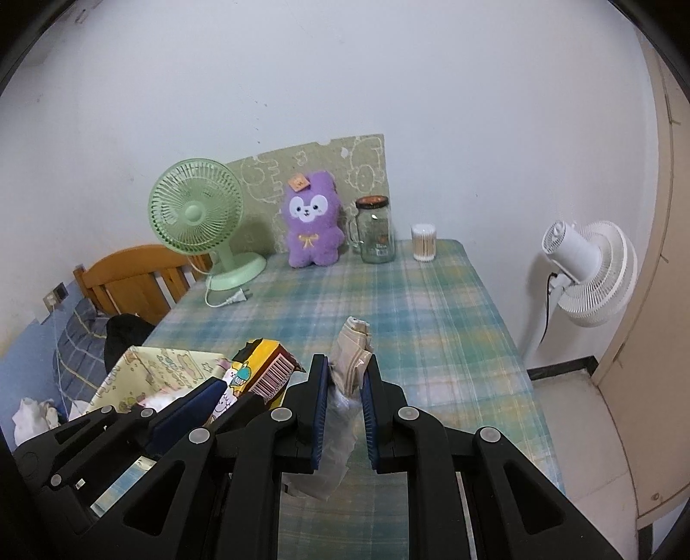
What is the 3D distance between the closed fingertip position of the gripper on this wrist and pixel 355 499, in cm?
18.1

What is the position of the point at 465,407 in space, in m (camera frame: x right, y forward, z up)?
(0.145, 0.271, -0.131)

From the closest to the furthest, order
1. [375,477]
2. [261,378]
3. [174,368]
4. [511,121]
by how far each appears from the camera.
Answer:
[261,378], [375,477], [174,368], [511,121]

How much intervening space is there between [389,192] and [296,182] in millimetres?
225

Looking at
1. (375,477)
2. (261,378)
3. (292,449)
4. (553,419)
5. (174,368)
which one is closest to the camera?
(292,449)

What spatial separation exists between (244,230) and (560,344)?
1.26m

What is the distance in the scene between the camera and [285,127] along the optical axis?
539 mm

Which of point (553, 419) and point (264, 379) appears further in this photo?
point (553, 419)

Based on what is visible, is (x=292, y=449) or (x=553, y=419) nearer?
(x=292, y=449)

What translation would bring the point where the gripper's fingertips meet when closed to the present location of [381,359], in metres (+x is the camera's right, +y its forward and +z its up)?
(0.052, 0.230, -0.052)

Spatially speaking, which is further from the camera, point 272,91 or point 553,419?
point 553,419

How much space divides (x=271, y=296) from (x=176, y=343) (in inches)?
8.95

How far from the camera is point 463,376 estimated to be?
1.013 feet

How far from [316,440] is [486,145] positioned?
698 millimetres

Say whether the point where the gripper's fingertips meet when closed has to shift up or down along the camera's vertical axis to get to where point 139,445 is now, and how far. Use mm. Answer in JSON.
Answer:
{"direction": "down", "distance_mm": 28}

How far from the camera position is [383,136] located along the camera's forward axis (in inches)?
21.03

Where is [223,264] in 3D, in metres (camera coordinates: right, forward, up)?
(-0.311, 0.641, 0.083)

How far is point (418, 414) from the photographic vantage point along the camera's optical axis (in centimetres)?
7.7

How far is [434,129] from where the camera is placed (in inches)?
19.91

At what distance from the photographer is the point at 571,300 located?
488 millimetres

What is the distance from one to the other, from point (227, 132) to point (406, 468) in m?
0.75

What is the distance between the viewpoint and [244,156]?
0.58m

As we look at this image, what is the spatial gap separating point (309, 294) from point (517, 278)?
0.63 metres

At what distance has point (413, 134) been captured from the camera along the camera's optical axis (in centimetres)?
52.2

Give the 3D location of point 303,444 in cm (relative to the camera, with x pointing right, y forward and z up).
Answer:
(-1.2, 7.0, -4.4)

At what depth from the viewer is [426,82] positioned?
440mm

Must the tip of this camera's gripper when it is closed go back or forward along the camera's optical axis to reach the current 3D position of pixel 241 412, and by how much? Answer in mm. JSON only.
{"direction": "back", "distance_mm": 22}
